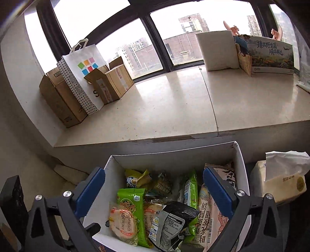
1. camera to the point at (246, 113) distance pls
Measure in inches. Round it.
around 8 inches
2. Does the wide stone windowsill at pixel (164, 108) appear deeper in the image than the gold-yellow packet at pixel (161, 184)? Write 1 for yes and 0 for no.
1
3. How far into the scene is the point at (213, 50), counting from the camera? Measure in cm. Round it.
around 35 centimeters
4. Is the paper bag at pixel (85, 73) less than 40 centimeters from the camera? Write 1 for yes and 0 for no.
0
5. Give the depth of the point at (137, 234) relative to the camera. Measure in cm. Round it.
around 19 centimeters
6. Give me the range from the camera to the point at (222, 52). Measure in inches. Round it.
around 13 inches
